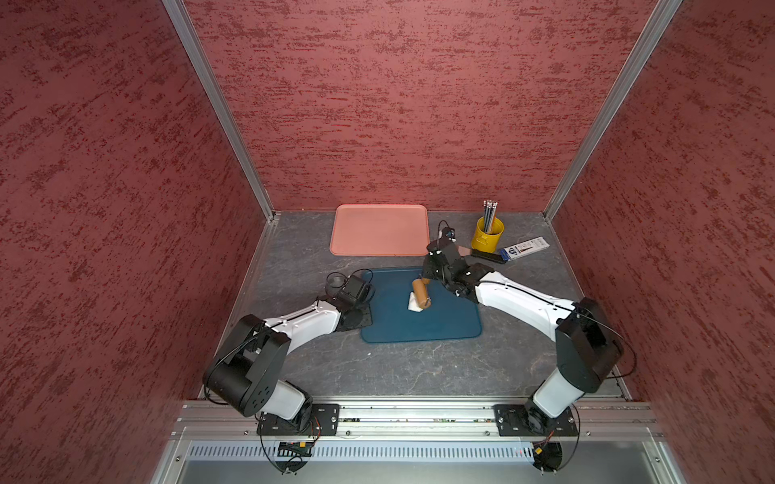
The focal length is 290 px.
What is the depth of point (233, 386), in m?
0.44
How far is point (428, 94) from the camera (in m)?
0.88
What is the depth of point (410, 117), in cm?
93.8
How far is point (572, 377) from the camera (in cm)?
48.5
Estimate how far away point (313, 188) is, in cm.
117.9
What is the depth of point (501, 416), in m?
0.76
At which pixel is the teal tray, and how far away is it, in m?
(447, 316), 0.934 m
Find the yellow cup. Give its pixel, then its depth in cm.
(482, 241), 104.2 cm
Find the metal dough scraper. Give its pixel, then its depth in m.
(478, 254), 1.085 m
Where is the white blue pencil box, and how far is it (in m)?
(512, 251), 1.095 m
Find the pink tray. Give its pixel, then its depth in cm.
(358, 229), 118.1 cm
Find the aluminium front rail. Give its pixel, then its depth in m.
(609, 421), 0.770 m
